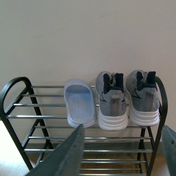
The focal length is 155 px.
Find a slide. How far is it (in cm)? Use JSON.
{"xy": [79, 103], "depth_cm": 48.6}
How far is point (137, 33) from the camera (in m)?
0.513
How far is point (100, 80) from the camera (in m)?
0.467
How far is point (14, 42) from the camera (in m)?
0.522
